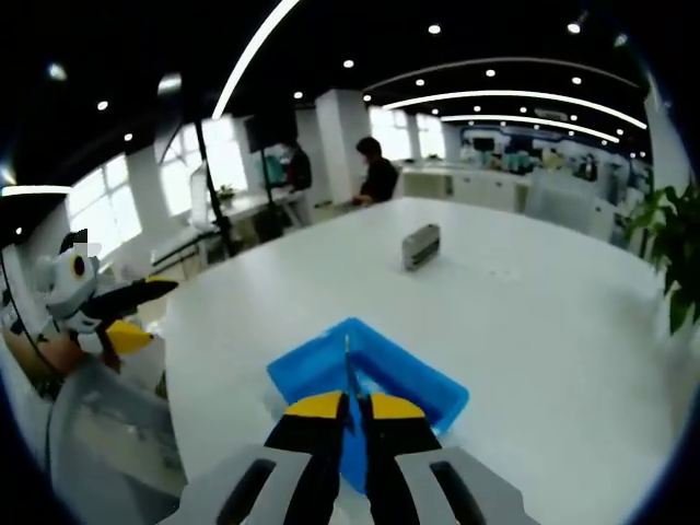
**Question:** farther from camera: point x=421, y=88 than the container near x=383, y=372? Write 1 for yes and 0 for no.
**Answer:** 1

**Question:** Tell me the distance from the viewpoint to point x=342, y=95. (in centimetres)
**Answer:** 291.6 cm

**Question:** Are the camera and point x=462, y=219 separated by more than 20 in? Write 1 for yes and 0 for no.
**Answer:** 1

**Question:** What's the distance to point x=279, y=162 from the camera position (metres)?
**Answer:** 1.568 m

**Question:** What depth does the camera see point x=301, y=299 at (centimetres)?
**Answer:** 43.5 cm

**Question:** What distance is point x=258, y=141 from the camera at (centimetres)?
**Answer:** 141.1 cm

